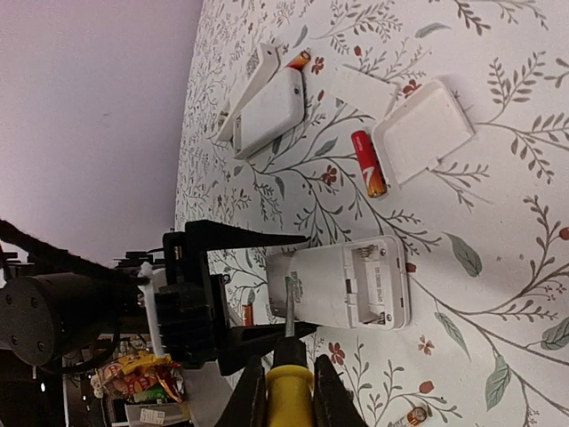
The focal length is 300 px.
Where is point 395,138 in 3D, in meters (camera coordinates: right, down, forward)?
(0.063, -0.042, 0.164)

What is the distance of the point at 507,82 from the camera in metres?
0.105

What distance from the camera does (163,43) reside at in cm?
68.2

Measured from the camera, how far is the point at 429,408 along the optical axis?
133mm

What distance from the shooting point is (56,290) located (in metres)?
0.144

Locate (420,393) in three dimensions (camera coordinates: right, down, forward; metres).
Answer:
(0.077, 0.104, 0.141)

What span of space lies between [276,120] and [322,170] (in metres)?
0.067

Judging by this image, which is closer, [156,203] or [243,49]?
[243,49]

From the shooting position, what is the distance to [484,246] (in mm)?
119

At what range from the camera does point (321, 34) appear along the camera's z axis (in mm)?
227

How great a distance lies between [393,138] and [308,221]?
101mm

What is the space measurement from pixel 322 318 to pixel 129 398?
89.8 cm

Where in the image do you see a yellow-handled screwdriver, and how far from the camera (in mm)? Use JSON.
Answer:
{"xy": [290, 396], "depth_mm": 69}

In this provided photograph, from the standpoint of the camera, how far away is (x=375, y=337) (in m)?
0.175

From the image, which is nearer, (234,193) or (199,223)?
(199,223)

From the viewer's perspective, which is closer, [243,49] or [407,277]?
[407,277]

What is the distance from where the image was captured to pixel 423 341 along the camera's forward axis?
0.144 metres

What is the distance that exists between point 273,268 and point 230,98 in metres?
0.215
